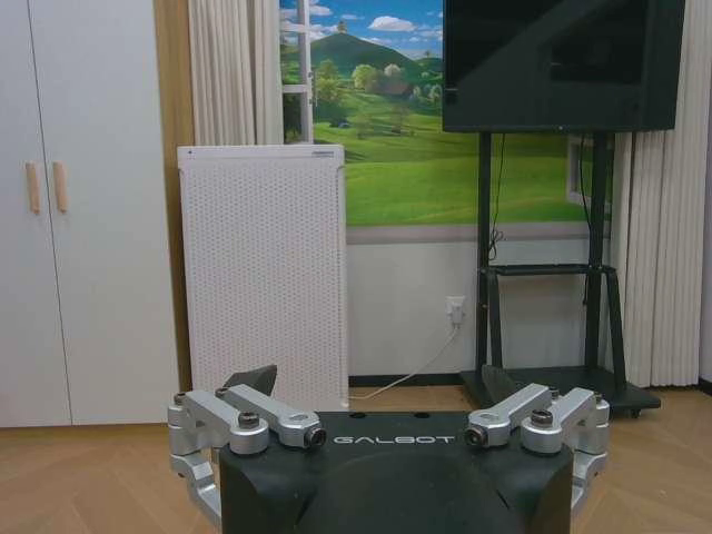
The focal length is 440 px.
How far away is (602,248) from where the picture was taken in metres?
1.970

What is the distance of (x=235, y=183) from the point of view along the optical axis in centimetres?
149.0

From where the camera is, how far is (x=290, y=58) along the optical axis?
1936 millimetres

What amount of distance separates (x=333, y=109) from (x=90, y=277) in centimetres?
120.2

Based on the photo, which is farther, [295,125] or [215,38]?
[295,125]

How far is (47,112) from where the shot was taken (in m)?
1.485

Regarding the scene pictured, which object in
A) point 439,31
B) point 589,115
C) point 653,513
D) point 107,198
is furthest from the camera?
point 439,31

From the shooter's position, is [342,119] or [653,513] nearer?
[653,513]

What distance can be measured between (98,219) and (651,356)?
237.7 cm

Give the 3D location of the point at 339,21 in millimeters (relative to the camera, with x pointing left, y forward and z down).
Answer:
(80, 1921, -1112)

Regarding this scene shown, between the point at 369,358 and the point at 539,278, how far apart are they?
898 millimetres

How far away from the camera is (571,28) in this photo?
1709 millimetres

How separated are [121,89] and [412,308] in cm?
146.5

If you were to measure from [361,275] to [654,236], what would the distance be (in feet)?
4.320

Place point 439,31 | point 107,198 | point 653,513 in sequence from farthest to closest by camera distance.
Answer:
point 439,31
point 107,198
point 653,513

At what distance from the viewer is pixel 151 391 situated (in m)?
1.610

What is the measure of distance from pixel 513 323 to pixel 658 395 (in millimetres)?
702

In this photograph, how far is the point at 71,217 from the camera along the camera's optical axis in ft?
5.010

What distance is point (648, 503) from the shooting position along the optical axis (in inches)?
49.93

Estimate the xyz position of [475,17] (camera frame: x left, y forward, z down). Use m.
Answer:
(-0.454, 1.683, -0.993)

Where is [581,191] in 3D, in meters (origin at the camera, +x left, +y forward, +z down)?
(-1.043, 2.042, -0.384)

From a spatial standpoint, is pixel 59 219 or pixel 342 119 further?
pixel 342 119

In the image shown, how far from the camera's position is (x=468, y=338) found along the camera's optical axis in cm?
213.2
